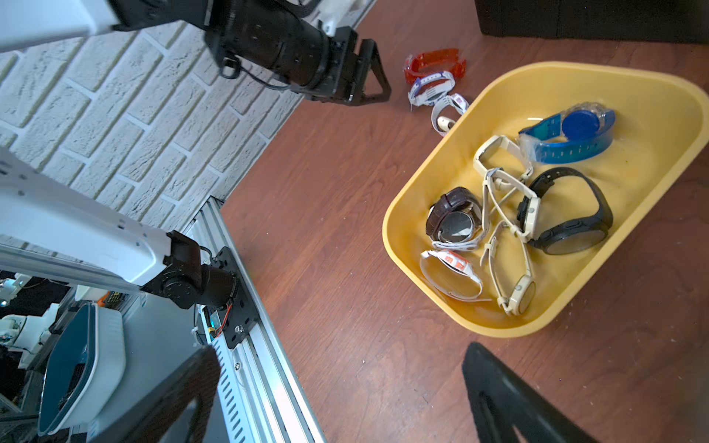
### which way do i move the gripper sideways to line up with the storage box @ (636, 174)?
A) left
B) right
B

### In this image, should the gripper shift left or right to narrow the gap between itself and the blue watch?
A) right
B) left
A

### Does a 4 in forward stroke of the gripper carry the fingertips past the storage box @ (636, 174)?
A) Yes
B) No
B

